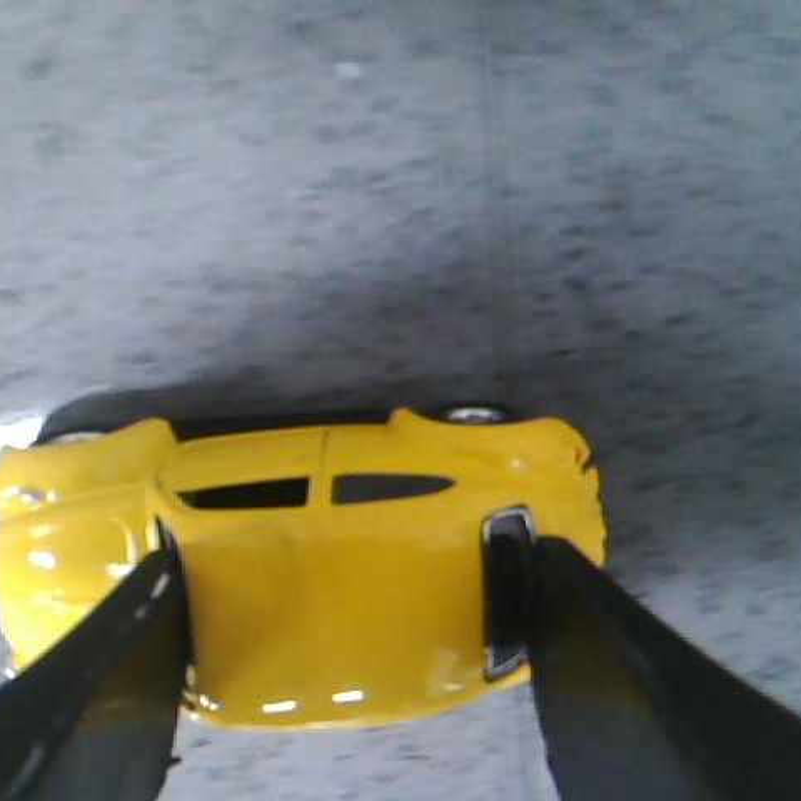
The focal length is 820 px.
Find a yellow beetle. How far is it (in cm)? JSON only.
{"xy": [349, 546], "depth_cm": 11.0}
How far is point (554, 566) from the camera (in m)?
0.103
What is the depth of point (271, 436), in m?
0.123
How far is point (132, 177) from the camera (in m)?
0.137
